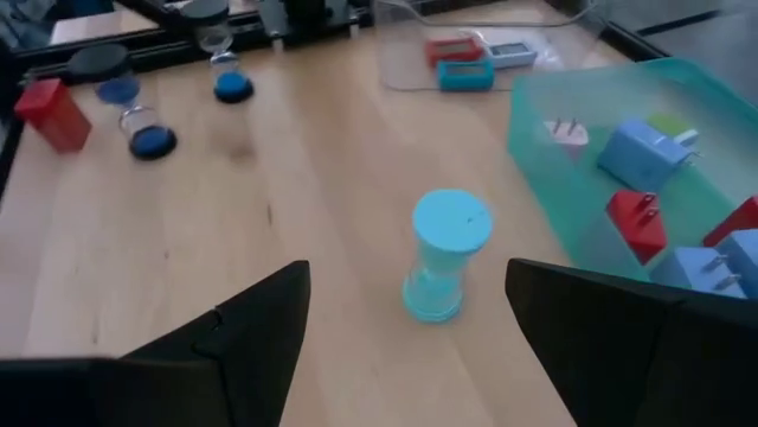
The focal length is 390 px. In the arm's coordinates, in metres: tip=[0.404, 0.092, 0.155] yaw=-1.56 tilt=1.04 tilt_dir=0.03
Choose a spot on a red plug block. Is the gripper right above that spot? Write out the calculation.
Red plug block: pixel (633, 211)
Where the gripper would land: (405, 413)
Gap right in the image ≈ 0.162 m
Gap up in the image ≈ 0.114 m
Image right, in the arm's axes = (cos(yaw), sin(yaw)) = (cos(-1.56), sin(-1.56)) = (0.011, -1.000)
Image up, in the arm's axes = (-sin(yaw), cos(yaw)) = (1.000, 0.011)
Move = gap right × image right + gap up × image up = 0.162 × (0.011, -1.000) + 0.114 × (1.000, 0.011) = (0.116, -0.161) m
Goal = tip + move = (0.404, 0.092) + (0.116, -0.161) = (0.520, -0.069) m
Distance to move = √(0.116² + (-0.161)²) = 0.198 m
Lined up (within 0.02 m)? 0.198 ≥ 0.02, so no
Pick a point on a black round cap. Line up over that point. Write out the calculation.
Black round cap: pixel (98, 63)
Where the gripper would land: (405, 413)
Gap right in the image ≈ -0.248 m
Gap up in the image ≈ 0.246 m
Image right, in the arm's axes = (cos(yaw), sin(yaw)) = (cos(-1.56), sin(-1.56)) = (0.011, -1.000)
Image up, in the arm's axes = (-sin(yaw), cos(yaw)) = (1.000, 0.011)
Move = gap right × image right + gap up × image up = -0.248 × (0.011, -1.000) + 0.246 × (1.000, 0.011) = (0.243, 0.251) m
Goal = tip + move = (0.404, 0.092) + (0.243, 0.251) = (0.647, 0.343) m
Distance to move = √(0.243² + 0.251²) = 0.349 m
Lined up to begin with (within 0.02 m)? 0.349 ≥ 0.02, so no
